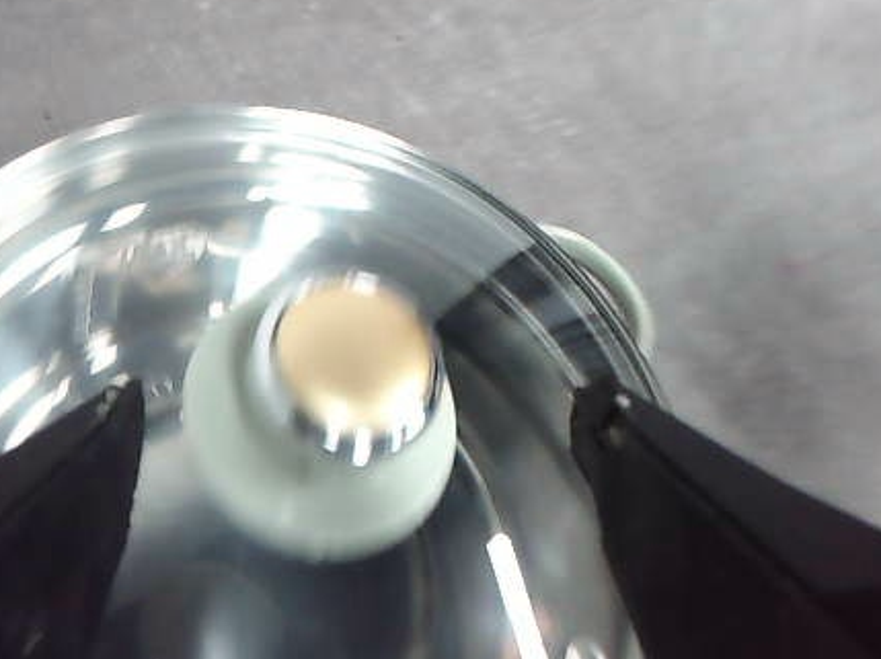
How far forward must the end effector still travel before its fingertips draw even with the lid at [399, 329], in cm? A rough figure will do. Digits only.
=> 8
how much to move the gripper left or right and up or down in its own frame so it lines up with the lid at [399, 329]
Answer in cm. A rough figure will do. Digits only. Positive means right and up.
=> [1, -3]
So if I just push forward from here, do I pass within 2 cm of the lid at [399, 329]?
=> Nope.
